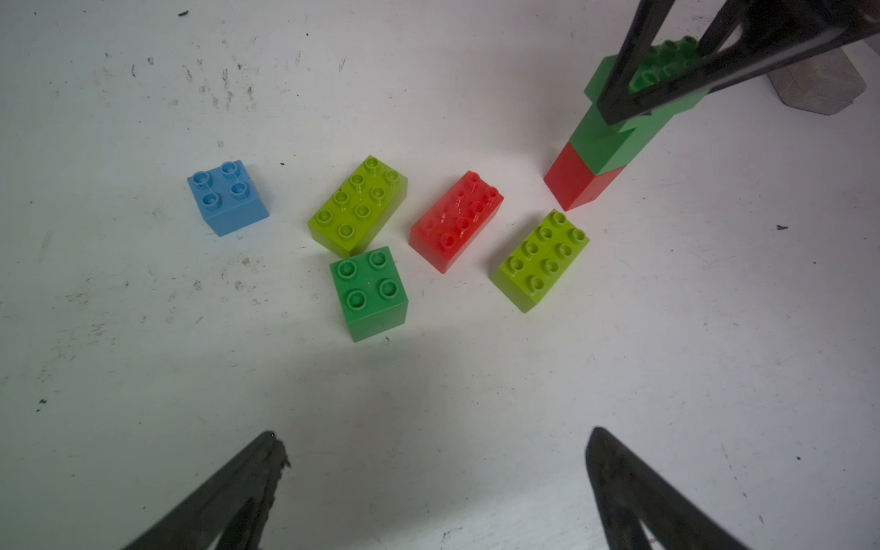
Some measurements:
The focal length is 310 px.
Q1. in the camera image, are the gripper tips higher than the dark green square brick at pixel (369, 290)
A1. No.

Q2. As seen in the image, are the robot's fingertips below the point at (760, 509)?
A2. No.

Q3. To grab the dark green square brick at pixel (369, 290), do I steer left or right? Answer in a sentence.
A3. Aligning the TCP with the dark green square brick at pixel (369, 290) requires a shift to the left.

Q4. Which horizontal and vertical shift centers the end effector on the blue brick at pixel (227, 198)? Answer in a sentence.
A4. Lining the jaws up with the blue brick at pixel (227, 198) requires a translation of 4.8 inches to the left and 1.6 inches up.

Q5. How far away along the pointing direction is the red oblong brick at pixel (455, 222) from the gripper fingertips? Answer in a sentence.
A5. The approach-axis offset between the TCP and the red oblong brick at pixel (455, 222) is 5.1 inches.

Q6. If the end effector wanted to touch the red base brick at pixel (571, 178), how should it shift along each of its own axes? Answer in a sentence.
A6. In the tool frame, the offset from the fingertips to the red base brick at pixel (571, 178) is 3.9 inches to the right, 1.7 inches up and 6.5 inches forward.

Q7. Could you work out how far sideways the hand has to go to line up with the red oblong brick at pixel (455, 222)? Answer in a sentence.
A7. The sideways correction needed to align the end effector with the red oblong brick at pixel (455, 222) is 0.5 inches to the right.

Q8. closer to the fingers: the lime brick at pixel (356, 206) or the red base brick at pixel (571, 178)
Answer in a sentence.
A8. Of the lime brick at pixel (356, 206) and the red base brick at pixel (571, 178), the manipulator's fingertips sit nearer to the lime brick.

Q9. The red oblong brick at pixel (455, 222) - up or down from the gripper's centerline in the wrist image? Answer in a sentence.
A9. In image space, the end effector points at the red oblong brick at pixel (455, 222) after moving up.

